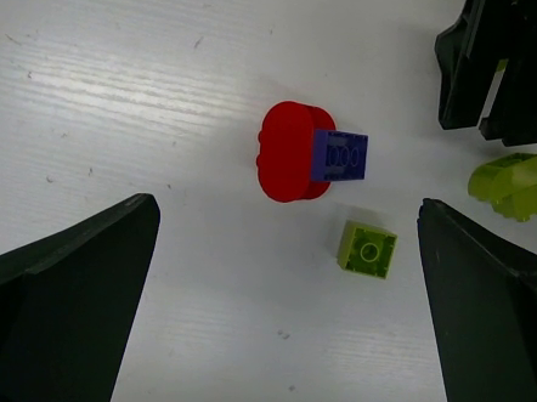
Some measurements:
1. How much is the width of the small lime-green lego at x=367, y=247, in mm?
36
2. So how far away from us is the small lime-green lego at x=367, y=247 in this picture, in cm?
34
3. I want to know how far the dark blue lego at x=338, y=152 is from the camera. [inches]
12
